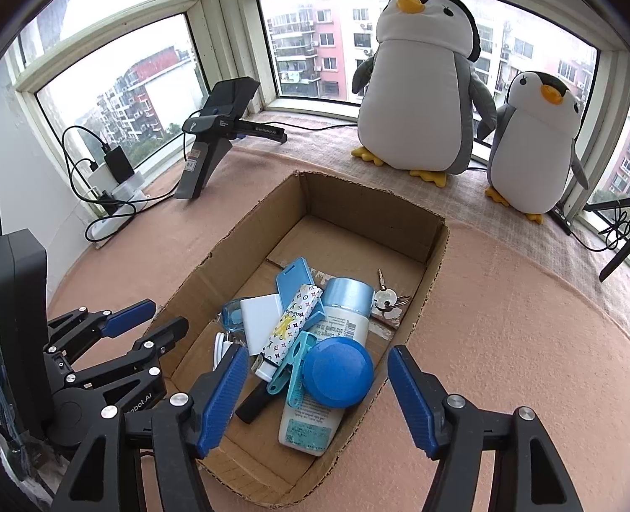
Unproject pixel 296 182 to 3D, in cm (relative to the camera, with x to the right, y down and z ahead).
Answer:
(-2.0, -8.0, 27.6)

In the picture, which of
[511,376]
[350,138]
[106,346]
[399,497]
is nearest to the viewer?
[399,497]

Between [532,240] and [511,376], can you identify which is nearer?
[511,376]

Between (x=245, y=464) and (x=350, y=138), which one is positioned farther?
(x=350, y=138)

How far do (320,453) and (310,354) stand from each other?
0.248 feet

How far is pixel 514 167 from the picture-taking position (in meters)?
0.256

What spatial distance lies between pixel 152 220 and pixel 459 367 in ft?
1.535

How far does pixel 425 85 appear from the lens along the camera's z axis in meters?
0.255

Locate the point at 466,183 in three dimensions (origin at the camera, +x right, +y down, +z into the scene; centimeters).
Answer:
(22.6, -11.4, 33.7)

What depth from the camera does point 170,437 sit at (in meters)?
0.051

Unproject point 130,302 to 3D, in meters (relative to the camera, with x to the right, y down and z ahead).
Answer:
(-0.241, 0.055, 0.277)

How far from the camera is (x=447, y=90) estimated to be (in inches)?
9.70

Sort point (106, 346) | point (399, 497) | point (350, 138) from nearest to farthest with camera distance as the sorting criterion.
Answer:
point (399, 497) → point (106, 346) → point (350, 138)

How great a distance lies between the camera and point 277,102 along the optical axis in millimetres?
563

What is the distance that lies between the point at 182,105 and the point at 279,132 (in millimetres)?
318

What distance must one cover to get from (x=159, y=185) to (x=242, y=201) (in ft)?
0.767

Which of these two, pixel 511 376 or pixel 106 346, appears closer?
pixel 511 376

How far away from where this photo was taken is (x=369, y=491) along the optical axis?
137 millimetres

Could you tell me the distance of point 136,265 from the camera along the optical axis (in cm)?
31.7

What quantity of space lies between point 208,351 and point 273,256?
120 mm

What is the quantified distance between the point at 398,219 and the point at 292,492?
25.4cm

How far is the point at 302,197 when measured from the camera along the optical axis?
29.4 cm

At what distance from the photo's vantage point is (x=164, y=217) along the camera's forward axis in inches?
14.67
